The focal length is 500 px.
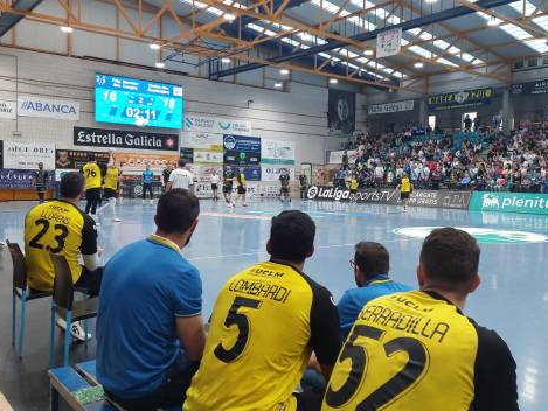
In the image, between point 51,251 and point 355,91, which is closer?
point 51,251

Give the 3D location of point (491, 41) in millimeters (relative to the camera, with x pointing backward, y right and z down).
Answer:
(-24461, 10970, -8290)

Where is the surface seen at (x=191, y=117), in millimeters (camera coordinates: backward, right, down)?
(-28185, -4638, -4958)

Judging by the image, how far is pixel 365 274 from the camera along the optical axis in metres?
2.76

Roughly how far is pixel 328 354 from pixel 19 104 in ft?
81.6

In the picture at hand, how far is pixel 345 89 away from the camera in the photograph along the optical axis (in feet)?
114

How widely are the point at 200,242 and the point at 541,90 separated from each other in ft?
73.9

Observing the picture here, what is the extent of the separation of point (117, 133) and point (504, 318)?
24.0 m

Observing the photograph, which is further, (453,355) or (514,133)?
(514,133)

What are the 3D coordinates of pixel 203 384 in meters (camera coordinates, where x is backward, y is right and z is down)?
(-1.90, -0.26, 0.68)

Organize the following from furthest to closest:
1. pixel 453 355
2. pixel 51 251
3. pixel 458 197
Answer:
1. pixel 458 197
2. pixel 51 251
3. pixel 453 355

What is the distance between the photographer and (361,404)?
56.3 inches

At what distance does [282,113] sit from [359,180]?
23.2ft

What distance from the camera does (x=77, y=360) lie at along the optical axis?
3795 mm

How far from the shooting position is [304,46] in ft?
91.1

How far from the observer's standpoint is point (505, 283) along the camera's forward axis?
6.07 metres

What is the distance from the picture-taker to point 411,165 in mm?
26307

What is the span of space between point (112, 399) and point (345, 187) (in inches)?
1044

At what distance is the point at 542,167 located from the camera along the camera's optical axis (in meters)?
21.3

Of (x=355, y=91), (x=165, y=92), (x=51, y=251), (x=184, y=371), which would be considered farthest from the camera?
(x=355, y=91)

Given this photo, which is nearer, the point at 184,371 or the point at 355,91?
the point at 184,371

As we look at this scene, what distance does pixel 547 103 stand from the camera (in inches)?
1098

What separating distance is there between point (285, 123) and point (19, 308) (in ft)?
91.1
